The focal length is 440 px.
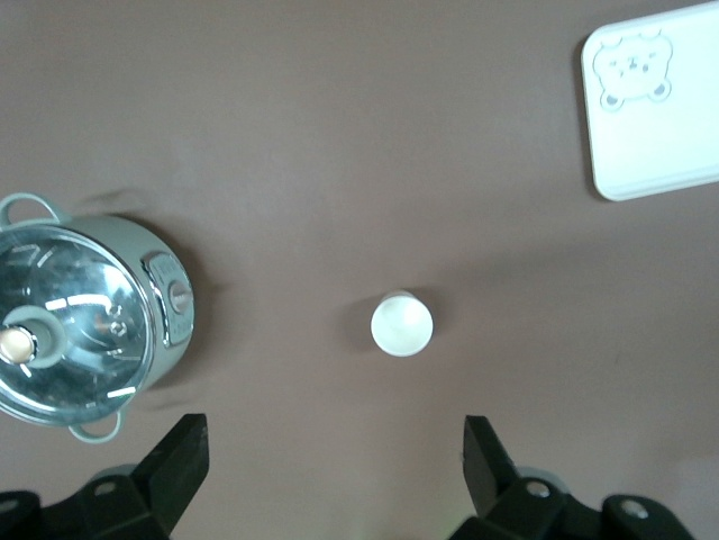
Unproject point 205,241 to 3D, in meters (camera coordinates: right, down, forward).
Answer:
(-0.224, -0.047, 0.615)

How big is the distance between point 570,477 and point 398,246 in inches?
17.85

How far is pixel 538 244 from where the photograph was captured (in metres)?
0.61

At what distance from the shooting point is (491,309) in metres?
0.63

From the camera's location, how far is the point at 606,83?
56.8 cm

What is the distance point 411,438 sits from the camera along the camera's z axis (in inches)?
26.21

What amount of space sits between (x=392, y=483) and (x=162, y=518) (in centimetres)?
62.5

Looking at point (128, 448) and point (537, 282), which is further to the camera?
point (128, 448)

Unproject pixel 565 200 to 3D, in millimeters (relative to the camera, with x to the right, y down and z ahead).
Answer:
(280, -102, 599)

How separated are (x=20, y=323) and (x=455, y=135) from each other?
55.8cm

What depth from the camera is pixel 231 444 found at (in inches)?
26.42

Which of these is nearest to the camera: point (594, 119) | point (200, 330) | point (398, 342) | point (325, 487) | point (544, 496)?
point (544, 496)

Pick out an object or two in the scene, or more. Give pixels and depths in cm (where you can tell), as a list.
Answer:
- glass lid (79, 339)
- bear drawing (634, 70): 56.5 cm

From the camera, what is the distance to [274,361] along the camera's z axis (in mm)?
646

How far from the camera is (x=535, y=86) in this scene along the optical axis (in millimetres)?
573

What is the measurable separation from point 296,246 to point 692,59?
1.897 feet

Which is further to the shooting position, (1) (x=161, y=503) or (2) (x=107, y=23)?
(2) (x=107, y=23)

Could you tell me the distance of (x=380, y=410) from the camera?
658 mm
